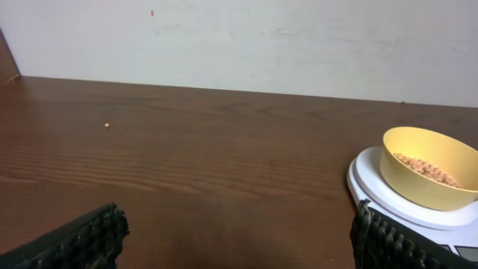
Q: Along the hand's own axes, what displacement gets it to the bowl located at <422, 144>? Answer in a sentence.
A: The hand-frame displacement from the fingertips to the bowl located at <422, 144> is 249 mm to the right, 85 mm down and 220 mm forward.
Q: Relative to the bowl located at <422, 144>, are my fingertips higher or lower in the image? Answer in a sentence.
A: In the image, the fingertips appear lower than the bowl located at <422, 144>.
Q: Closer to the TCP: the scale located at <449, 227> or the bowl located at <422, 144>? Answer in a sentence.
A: Between the bowl located at <422, 144> and the scale located at <449, 227>, the end-of-arm tool is nearest to the scale.
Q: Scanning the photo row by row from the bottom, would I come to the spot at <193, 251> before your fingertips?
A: Yes.
